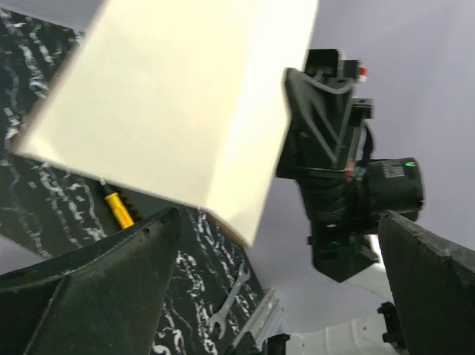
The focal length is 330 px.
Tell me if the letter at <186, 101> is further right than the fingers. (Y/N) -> N
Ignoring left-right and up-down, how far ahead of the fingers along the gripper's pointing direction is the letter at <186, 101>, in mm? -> 32
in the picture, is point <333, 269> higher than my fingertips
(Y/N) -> N
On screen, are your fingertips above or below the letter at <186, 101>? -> below
